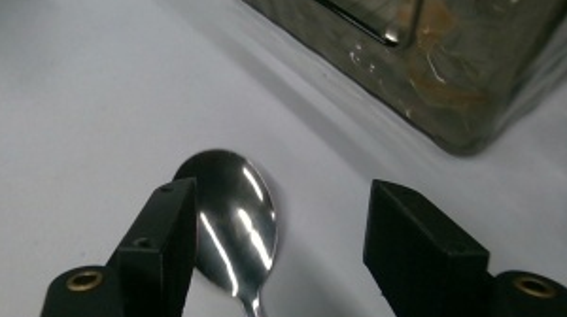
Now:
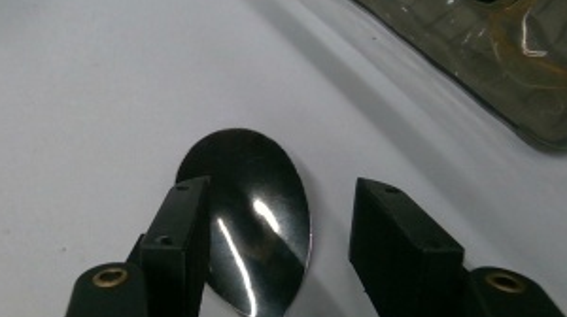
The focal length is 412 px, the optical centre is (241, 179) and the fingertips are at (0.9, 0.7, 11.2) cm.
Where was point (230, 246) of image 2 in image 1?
[215, 241]
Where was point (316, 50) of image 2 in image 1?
[279, 86]
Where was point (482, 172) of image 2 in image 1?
[409, 173]
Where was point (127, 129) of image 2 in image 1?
[129, 156]
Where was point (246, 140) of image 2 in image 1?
[223, 158]
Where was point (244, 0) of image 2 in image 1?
[222, 50]
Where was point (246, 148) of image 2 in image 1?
[223, 163]
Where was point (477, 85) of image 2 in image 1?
[403, 108]
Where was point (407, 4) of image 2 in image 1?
[346, 49]
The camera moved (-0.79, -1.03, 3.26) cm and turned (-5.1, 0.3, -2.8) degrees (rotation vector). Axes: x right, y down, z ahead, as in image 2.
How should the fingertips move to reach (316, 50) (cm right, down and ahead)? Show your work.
Same point in image 1: (279, 86)
Lens distortion: small
Without the rotation = (279, 86) rotated by (5.1, -0.3, 2.8) degrees = (283, 49)
Disparity in x = 283 - 316 = -33 px
Pixels from centre = 283 - 241 = 42 px
Depth = (focal length * move right - pixels from centre * move ahead) / disparity = (412 * (-0.79) - 42 * 3.26) / (-33) = (-325.48 - 136.92) / (-33) = -462.4 / (-33) = 14.0 cm
Right of the camera = (x - centre x) * depth / focal length = (316 - 241) * 14.0 / 412 = 2.5 cm
Down from the camera = (y - centre y) * depth / focal length = (50 - 179) * 14.0 / 412 = -4.4 cm
From the fingertips = (right, down, depth) - fingertips = (2.5, -4.4, 14.0) - (0.9, 0.7, 11.2) = (1.6, -5.1, 2.8) cm
If I closed now, would that point be between the fingertips? no
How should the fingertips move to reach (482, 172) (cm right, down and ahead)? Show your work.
Same point in image 1: (409, 173)
Lens distortion: small
Without the rotation = (409, 173) rotated by (5.1, -0.3, 2.8) degrees = (408, 144)
Disparity in x = 408 - 482 = -74 px
Pixels from centre = 408 - 241 = 167 px
Depth = (focal length * move right - pixels from centre * move ahead) / disparity = (412 * (-0.79) - 167 * 3.26) / (-74) = (-325.48 - 544.42) / (-74) = -869.9 / (-74) = 11.8 cm
Right of the camera = (x - centre x) * depth / focal length = (482 - 241) * 11.8 / 412 = 6.9 cm
Down from the camera = (y - centre y) * depth / focal length = (172 - 179) * 11.8 / 412 = -0.2 cm
From the fingertips = (right, down, depth) - fingertips = (6.9, -0.2, 11.8) - (0.9, 0.7, 11.2) = (6.0, -0.9, 0.6) cm
If I closed now, would that point be between the fingertips? no
